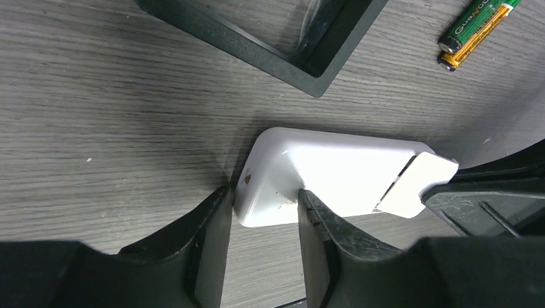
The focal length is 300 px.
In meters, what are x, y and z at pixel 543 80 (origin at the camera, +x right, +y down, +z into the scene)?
(0.209, -0.056, 0.232)

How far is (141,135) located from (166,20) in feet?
0.171

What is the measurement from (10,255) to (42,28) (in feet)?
0.244

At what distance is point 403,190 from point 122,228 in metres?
0.166

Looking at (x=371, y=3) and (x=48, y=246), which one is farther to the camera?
(x=371, y=3)

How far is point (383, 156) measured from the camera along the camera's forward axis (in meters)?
0.167

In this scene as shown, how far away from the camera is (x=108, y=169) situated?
116mm

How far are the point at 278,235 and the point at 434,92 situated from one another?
132 mm

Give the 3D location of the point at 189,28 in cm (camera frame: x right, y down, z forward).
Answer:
(-2.2, -3.3, 7.8)

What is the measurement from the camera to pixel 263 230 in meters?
0.190

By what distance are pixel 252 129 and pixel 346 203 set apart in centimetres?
7.9

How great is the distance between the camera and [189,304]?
2.70 inches

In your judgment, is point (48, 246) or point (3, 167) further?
point (3, 167)

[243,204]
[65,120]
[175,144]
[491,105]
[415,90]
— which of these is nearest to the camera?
[65,120]

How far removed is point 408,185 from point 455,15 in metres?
0.100

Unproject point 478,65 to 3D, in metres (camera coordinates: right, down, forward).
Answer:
(0.125, -0.054, 0.182)

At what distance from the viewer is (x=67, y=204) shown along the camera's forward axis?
0.117 metres

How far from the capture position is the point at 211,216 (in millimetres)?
100

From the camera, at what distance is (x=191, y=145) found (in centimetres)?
12.6

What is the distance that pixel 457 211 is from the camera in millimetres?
201

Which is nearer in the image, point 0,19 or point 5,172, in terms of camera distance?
point 0,19

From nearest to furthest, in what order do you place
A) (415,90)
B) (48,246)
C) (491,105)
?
(48,246) → (415,90) → (491,105)

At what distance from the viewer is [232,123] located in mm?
128
